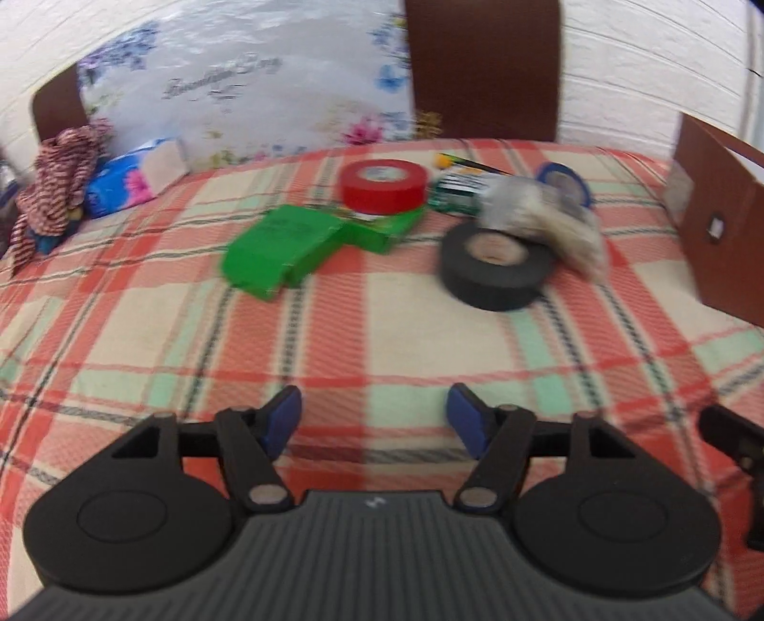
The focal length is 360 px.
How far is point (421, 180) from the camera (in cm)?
25.4
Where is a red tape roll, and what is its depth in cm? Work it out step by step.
Pixel: (372, 186)
Opposite edges: (339, 187), (426, 187)
Span in pixels = 426 - 339 = 87 px
True span ≈ 6.5 cm
Depth = focal length · true span / span in pixels = 360 · 6.5 / 87 = 26.9 cm
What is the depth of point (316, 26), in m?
0.326
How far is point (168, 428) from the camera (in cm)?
8.2
